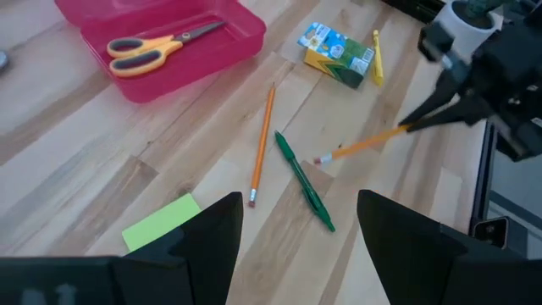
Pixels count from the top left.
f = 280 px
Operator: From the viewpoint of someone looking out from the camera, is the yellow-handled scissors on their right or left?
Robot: Left
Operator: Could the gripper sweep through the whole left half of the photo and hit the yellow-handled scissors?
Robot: Yes
